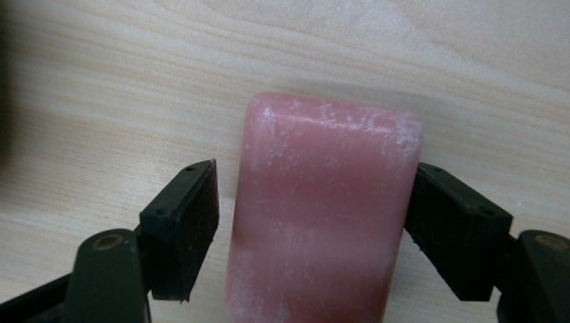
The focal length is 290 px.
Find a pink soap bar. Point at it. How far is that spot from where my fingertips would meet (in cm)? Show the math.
Where the fingertips would meet: pixel (307, 178), depth ~ 11.2 cm
Pink soap bar: pixel (331, 151), depth ~ 8.2 cm
Ahead = object depth - fingertip depth = 8.2 - 11.2 = -3.0 cm
Right of the fingertips ~ 0.4 cm
Down from the fingertips ~ -0.9 cm
Straight-line distance = sqrt(ahead**2 + right**2 + down**2) = sqrt((-3.0)**2 + 0.4**2 + (-0.9)**2) = 3.2 cm
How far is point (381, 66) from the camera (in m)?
0.107
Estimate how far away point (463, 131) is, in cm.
10.7
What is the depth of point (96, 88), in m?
0.120
